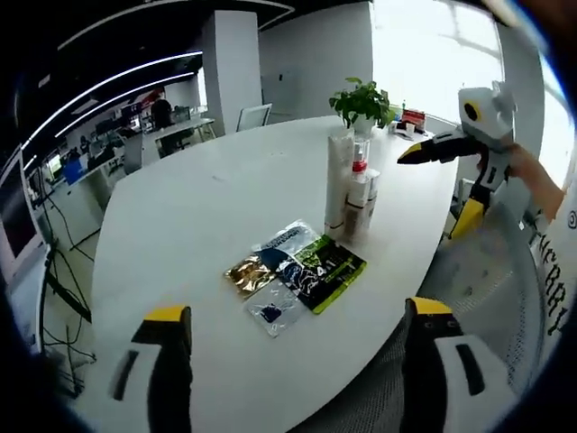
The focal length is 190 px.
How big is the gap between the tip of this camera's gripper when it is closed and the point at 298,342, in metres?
0.12

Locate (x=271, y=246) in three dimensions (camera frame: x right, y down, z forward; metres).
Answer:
(-0.035, 0.052, 0.321)

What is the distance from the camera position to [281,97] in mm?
2965

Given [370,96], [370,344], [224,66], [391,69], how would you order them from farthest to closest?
[224,66]
[391,69]
[370,96]
[370,344]

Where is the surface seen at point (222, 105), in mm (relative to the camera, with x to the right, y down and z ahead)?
(-1016, -1597, 2300)

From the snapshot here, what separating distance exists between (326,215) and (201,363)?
0.29 m

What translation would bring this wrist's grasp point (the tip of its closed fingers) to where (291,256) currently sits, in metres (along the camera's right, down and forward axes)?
(0.002, 0.015, 0.178)

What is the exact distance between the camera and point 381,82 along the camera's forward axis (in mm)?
1806

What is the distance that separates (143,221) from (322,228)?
45.9 cm

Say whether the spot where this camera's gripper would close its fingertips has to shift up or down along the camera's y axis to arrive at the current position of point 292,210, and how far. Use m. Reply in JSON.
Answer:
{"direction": "up", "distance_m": 0.062}

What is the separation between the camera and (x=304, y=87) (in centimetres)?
258.6

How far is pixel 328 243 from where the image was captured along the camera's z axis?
320 millimetres

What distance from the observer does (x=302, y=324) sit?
21.3 centimetres

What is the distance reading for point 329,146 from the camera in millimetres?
225

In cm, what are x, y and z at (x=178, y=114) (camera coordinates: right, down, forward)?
(-218.3, -196.3, 280.7)

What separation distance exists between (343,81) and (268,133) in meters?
1.98

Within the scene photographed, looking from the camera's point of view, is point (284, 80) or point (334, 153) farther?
point (284, 80)

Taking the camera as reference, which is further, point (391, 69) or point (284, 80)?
point (284, 80)

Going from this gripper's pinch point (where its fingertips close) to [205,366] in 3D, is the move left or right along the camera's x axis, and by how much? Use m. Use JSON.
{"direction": "left", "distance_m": 0.105}

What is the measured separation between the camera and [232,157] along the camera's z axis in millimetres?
708

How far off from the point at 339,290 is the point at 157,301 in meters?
0.29

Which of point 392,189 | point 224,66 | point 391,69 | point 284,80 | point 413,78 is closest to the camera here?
point 392,189

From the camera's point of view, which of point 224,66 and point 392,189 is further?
point 224,66

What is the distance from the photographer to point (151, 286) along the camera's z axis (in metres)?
0.25

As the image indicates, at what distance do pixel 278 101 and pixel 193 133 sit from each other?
164.0 cm

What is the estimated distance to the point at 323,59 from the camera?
2.09 metres

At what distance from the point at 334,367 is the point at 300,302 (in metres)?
0.10
